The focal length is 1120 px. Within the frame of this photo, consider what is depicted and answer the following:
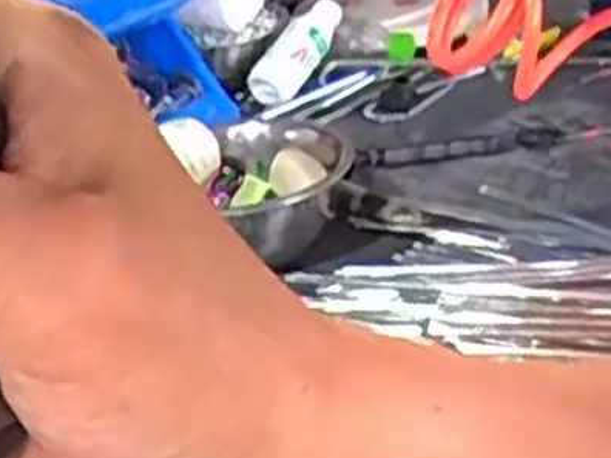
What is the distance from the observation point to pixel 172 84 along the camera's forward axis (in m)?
1.138

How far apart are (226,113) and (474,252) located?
37.3cm

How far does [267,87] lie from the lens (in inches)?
49.12

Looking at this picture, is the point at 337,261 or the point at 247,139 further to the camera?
the point at 247,139

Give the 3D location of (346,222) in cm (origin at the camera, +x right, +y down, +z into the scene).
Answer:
(3.4, -0.5, 92.4)

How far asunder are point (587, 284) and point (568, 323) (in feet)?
0.121

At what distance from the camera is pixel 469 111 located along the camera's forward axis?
3.698ft

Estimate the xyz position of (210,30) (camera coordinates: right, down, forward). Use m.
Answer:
(-0.109, -0.228, 1.275)

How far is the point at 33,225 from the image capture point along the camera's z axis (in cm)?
14.3

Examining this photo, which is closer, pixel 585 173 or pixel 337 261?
pixel 337 261

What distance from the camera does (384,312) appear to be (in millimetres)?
782

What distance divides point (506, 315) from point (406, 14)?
0.791 metres

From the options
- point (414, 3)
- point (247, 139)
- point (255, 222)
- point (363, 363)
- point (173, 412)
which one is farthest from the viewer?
point (414, 3)

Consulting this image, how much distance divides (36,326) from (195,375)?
0.026 meters

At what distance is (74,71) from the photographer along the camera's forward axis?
17.2cm

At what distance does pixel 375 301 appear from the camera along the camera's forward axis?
79.0 cm

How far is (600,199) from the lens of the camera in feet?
3.172

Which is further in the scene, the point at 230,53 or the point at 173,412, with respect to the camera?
the point at 230,53

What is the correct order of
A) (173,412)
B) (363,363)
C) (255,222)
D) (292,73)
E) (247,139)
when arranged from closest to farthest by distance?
1. (173,412)
2. (363,363)
3. (255,222)
4. (247,139)
5. (292,73)

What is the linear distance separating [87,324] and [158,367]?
13 mm

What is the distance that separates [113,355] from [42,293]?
0.55 inches

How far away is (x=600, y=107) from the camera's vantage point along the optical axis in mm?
1176

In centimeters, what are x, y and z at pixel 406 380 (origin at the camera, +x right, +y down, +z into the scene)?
(1.9, 2.8, 20.8)
